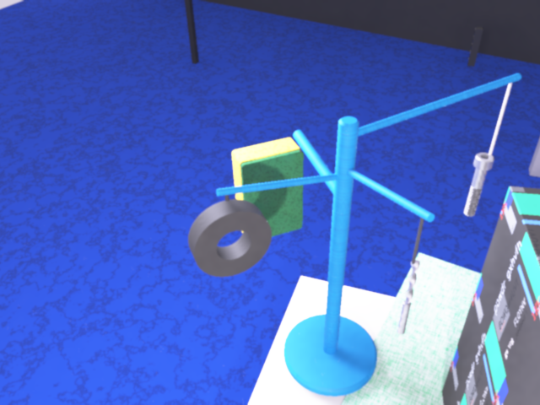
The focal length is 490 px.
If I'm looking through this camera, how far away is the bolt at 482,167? Close to 51.7 centimetres.
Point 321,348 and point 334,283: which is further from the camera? Probably point 321,348.
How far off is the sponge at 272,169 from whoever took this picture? Estimated at 54.5 centimetres.
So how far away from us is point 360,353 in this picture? Maybe 61.0 centimetres.
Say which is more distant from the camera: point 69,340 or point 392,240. Point 392,240 is further away.
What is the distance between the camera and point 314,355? Approximately 60.9 centimetres.
